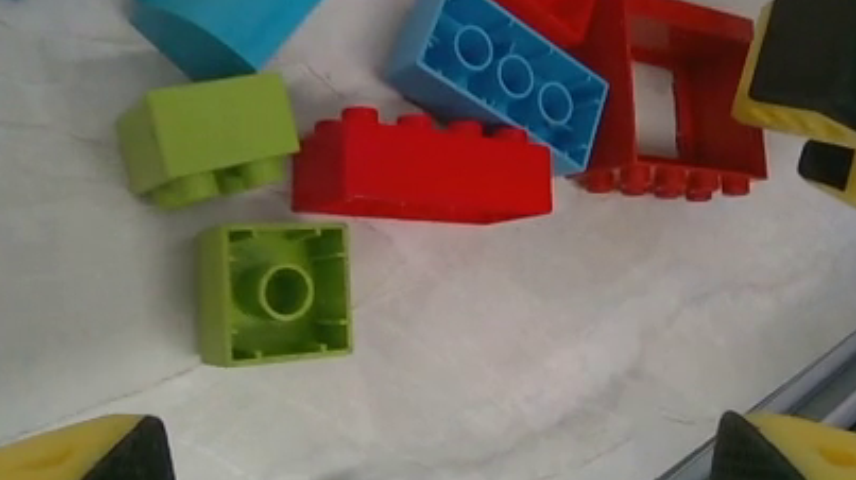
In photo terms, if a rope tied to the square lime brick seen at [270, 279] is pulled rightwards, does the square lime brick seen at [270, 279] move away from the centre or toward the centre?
toward the centre
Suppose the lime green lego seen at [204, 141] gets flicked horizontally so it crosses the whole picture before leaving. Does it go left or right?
right
